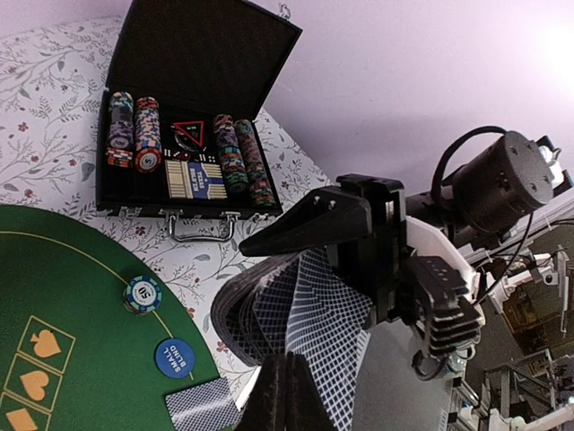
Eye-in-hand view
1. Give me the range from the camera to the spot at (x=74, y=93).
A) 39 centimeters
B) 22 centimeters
A
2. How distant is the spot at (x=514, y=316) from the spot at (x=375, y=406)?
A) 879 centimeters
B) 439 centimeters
B
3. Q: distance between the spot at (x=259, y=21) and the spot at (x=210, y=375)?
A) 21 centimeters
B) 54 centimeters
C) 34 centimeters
B
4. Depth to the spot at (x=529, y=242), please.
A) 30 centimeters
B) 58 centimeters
B
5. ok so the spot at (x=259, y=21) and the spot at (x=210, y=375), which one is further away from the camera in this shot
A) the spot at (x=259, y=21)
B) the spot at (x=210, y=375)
A
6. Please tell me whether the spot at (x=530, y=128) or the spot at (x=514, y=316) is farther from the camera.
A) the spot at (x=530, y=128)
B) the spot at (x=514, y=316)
B
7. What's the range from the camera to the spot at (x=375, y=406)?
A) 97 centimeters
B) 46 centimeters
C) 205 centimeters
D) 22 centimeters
B
